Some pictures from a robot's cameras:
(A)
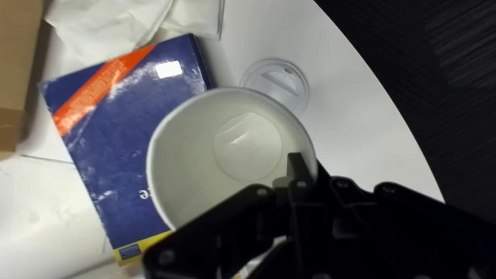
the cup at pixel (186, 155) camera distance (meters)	0.19
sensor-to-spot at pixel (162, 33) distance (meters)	0.34
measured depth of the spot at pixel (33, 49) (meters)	0.32
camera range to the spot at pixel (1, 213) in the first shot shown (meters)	0.39
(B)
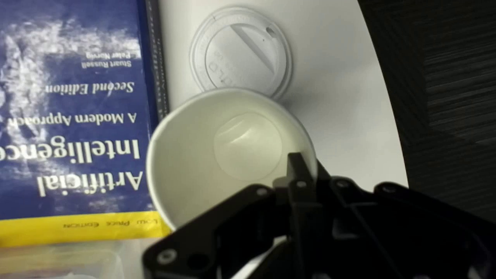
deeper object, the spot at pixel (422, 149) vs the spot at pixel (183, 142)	spot at pixel (422, 149)
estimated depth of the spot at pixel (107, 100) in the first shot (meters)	0.32
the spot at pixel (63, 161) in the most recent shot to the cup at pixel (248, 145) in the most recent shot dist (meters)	0.14
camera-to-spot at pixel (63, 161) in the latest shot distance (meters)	0.21
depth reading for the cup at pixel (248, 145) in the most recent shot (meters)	0.22
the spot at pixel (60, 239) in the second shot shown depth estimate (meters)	0.22
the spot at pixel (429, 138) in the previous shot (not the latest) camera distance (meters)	1.19
